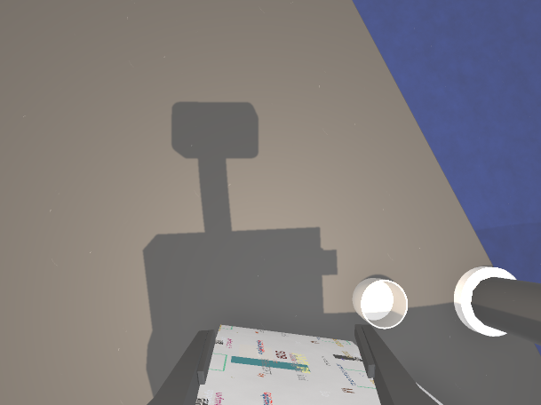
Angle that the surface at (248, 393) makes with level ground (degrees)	90 degrees
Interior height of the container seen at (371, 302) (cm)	3.8 cm
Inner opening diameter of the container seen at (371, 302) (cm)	5.5 cm
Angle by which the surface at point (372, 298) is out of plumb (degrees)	90 degrees
